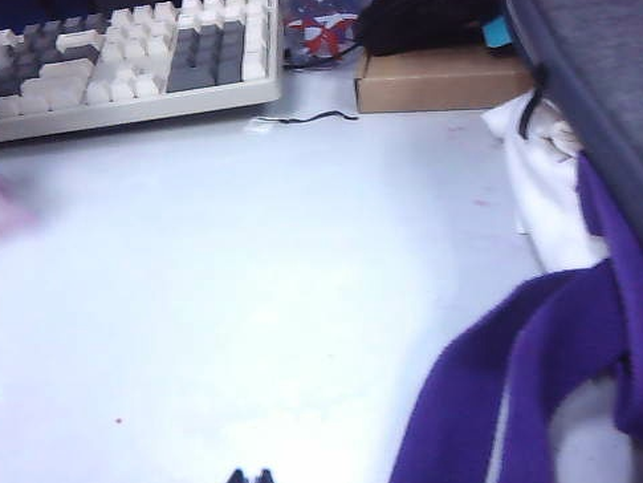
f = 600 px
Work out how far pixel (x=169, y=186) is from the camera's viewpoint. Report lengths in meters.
Somewhere near 0.416 m.
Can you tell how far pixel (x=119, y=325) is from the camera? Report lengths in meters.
About 0.314 m from the camera.
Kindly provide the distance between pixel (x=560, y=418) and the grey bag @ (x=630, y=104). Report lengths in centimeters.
Around 12.9 cm, point to point.
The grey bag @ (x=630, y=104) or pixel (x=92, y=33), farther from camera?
Pixel (x=92, y=33), it's more distant.
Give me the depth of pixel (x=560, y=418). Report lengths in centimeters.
Maybe 24.4 cm.
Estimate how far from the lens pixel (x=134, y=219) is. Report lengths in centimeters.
Around 39.0 cm.
